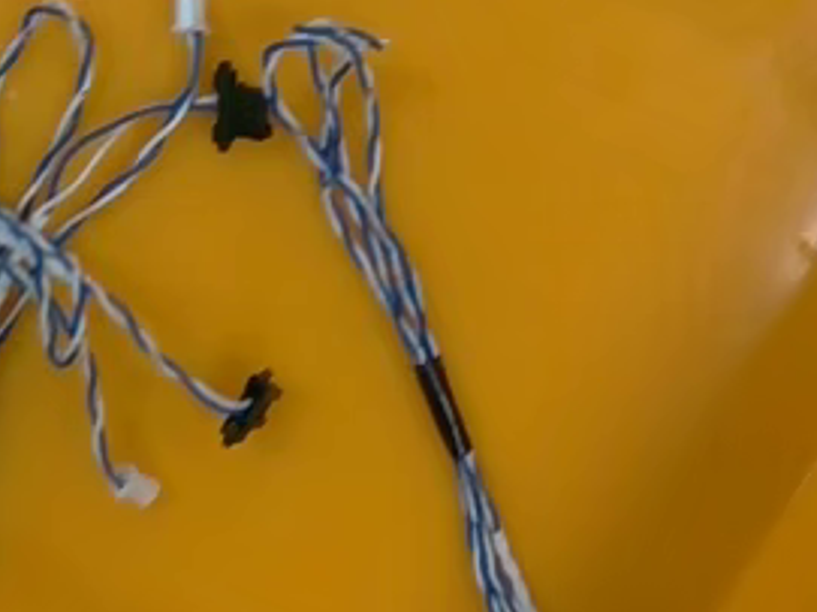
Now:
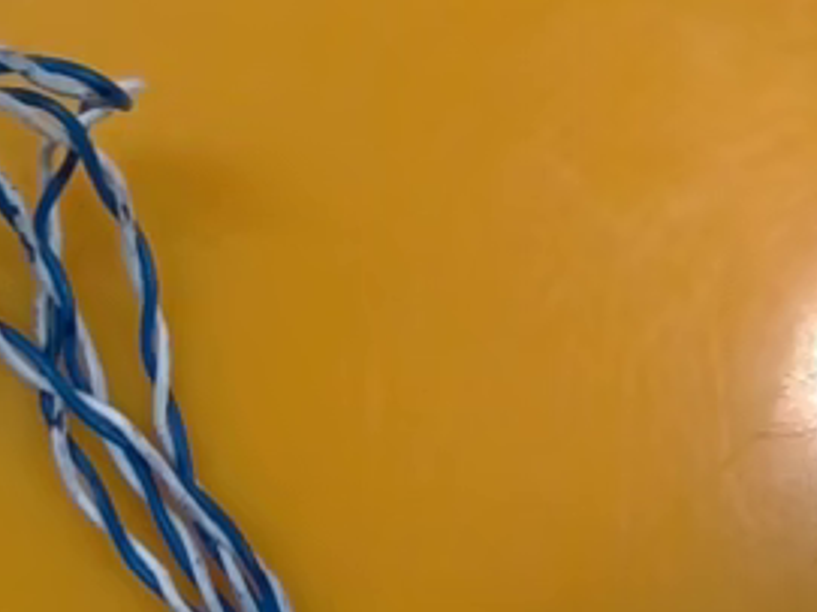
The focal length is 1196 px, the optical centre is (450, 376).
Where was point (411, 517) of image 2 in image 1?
[482, 253]
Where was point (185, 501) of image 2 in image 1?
[378, 229]
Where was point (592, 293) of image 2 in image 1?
[586, 158]
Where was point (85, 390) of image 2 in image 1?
[340, 171]
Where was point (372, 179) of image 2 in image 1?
[486, 87]
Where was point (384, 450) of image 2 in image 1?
[474, 220]
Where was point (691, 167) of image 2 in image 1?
[647, 100]
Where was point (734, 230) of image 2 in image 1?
[664, 135]
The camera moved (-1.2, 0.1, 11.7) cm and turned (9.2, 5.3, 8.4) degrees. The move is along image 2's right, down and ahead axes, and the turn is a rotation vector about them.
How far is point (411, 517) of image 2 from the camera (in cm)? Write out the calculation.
Same point in image 1: (482, 253)
Lens distortion: small
With the camera's turn undone = (482, 253) rotated by (-9.2, -5.3, -8.4) degrees = (367, 450)
Disparity in y = 450 - 517 = -67 px
Pixels from centre = 450 - 376 = 74 px
Depth = (focal length · move down - pixels from centre · move ahead) / disparity = (1196 · 0.1 - 74 · 11.7) / (-67) = (119.6 - 865.8) / (-67) = -746.2 / (-67) = 11.1 cm
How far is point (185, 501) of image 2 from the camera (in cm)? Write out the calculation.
Same point in image 1: (378, 229)
Lens distortion: small
With the camera's turn undone = (378, 229) rotated by (-9.2, -5.3, -8.4) degrees = (260, 441)
Disparity in x = 260 - 185 = 75 px
Pixels from centre = 260 - 450 = -190 px
Depth = (focal length · move right - pixels from centre · move ahead) / disparity = (1196 · (-1.2) - (-190) · 11.7) / 75 = (-1435.2 - (-2223)) / 75 = 787.8 / 75 = 10.5 cm
